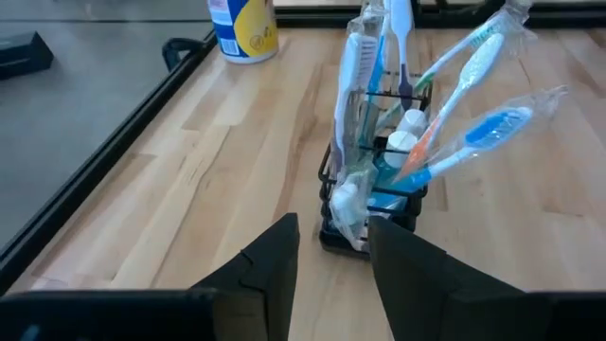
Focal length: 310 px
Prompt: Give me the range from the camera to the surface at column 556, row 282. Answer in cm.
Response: 24.7 centimeters

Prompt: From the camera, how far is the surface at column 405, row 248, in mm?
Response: 78 millimeters

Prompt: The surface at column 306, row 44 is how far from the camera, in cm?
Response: 62.0 centimeters

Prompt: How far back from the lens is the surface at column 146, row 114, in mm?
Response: 464 millimeters

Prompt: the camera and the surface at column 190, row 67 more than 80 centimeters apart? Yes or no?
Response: No

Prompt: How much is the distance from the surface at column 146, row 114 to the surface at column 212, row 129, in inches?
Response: 4.5 inches

